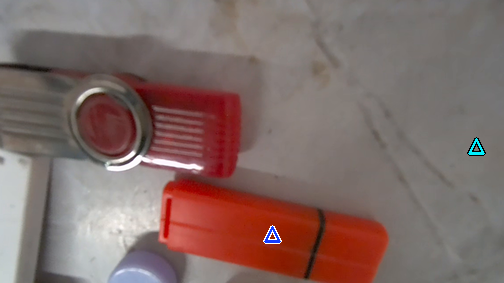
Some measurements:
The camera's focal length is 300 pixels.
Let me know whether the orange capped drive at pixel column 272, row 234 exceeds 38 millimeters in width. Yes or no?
no
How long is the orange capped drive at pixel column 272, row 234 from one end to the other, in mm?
55 millimeters
